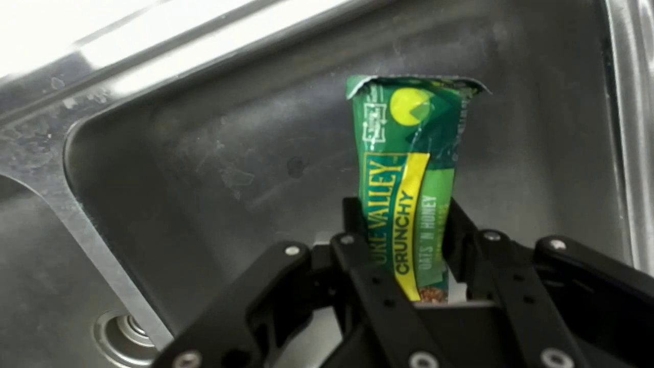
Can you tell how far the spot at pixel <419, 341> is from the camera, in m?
0.074 m
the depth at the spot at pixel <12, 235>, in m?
0.462 m
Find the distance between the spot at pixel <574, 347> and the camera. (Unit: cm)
7.2 cm
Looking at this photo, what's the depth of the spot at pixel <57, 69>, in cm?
23.2 cm
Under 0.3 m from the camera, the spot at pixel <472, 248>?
Yes
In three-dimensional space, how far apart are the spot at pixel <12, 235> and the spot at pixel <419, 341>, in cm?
56.7 cm
